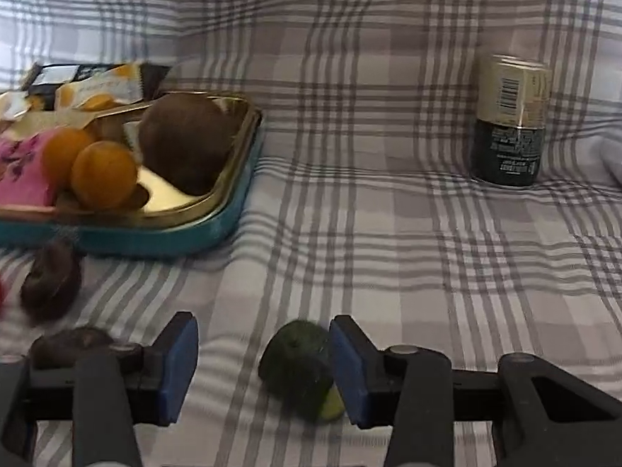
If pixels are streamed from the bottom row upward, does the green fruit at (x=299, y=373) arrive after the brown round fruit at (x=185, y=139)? no
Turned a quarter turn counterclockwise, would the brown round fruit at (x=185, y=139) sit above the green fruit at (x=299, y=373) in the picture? no
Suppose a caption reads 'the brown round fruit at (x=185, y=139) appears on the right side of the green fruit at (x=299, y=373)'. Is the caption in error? yes
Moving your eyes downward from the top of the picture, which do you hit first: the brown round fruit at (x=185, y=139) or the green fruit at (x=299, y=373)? the brown round fruit
